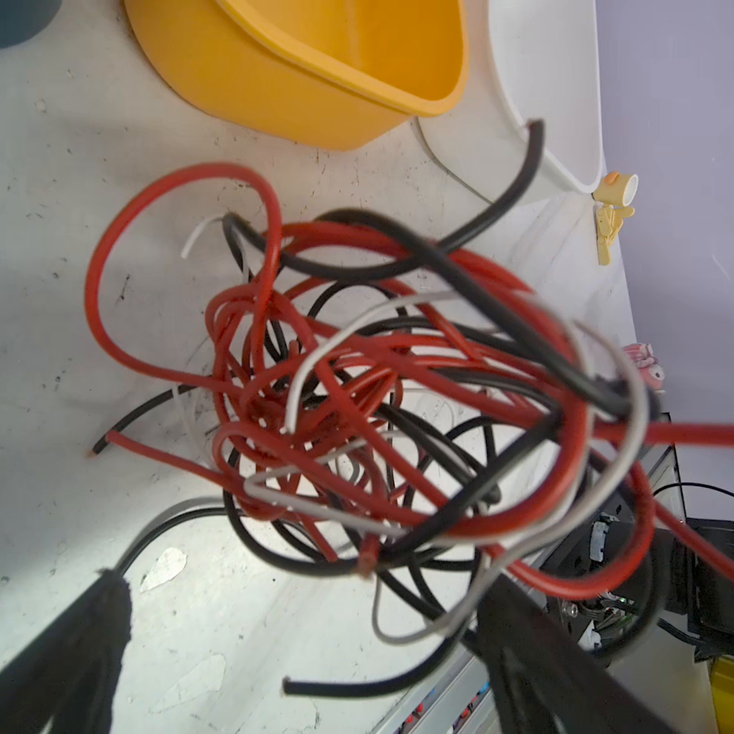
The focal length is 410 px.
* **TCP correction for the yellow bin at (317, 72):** Right: 1cm / up: 11cm.
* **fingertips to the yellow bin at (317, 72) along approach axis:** 11cm.
